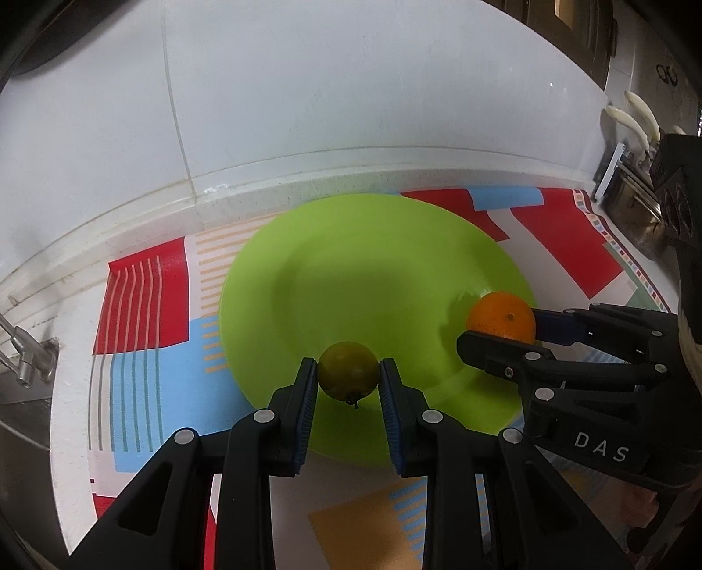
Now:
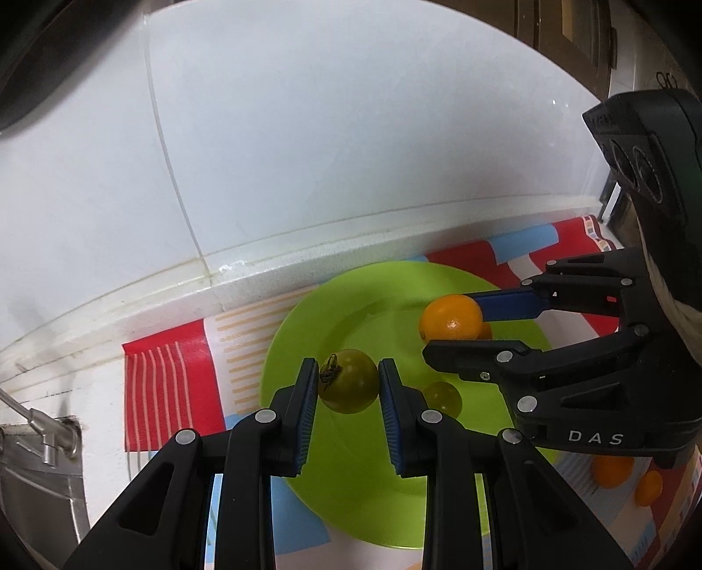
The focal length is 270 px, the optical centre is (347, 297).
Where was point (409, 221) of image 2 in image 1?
[385, 159]
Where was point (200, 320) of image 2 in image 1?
[181, 238]
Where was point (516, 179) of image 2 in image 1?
[498, 136]
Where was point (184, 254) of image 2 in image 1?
[175, 176]
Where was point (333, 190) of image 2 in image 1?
[312, 122]
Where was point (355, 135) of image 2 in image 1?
[333, 76]
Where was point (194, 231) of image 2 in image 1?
[185, 154]
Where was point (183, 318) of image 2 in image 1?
[166, 236]
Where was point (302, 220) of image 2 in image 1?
[283, 149]
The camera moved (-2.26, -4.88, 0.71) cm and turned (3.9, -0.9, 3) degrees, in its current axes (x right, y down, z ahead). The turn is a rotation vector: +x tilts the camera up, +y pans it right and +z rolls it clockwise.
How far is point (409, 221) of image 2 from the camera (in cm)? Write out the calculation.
In image 1: (385, 159)
Lens distortion: too large to triangulate
Depth ≈ 23.5 cm
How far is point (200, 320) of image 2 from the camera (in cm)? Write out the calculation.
In image 1: (181, 238)
Lens distortion: too large to triangulate
Depth ≈ 19.8 cm
